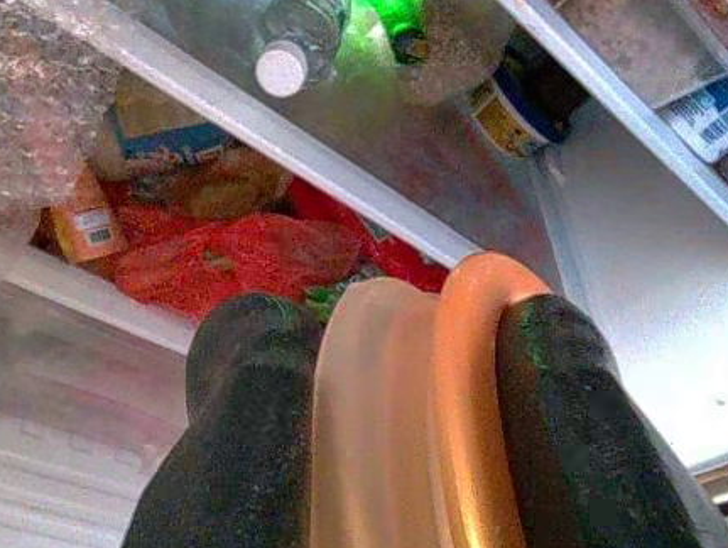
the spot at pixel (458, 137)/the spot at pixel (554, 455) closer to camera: The spot at pixel (554, 455)
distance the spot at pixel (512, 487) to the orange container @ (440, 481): 0.8 cm
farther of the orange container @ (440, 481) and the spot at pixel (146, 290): The spot at pixel (146, 290)
